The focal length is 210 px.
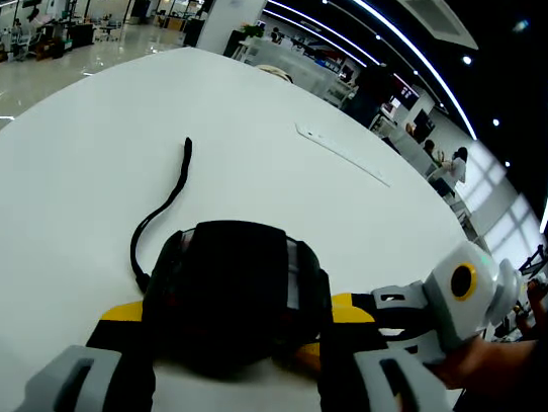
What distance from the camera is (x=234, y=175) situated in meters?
0.23

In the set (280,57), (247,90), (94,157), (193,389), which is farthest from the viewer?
(280,57)

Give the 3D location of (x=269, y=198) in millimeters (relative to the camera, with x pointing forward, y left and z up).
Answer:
(231, 5, 8)

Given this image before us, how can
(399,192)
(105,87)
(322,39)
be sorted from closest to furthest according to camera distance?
1. (105,87)
2. (399,192)
3. (322,39)

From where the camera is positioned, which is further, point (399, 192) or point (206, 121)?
point (399, 192)

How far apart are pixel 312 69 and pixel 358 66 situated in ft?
17.33

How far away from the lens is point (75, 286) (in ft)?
0.28

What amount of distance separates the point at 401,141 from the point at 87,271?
2.01m

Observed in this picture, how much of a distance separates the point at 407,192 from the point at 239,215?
2.008 feet

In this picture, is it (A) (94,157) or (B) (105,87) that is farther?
(B) (105,87)

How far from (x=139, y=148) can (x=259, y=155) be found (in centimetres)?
15.4

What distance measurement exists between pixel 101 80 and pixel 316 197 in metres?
0.43

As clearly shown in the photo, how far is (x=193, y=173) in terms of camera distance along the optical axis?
20.2cm

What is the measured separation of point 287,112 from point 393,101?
3415 mm

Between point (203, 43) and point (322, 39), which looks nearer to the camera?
point (203, 43)

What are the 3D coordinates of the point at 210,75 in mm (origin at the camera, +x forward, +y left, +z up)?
(455, 151, 336)

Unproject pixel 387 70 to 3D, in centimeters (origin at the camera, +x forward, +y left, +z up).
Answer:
(202.6, -151.3, 169.7)

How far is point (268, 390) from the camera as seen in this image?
10.4 centimetres

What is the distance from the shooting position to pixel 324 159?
1.259 ft

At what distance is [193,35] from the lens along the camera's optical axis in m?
3.33

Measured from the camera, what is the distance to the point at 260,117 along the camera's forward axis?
1.236 ft

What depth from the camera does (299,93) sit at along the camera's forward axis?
0.74 meters

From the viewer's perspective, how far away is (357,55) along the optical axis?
14.477ft
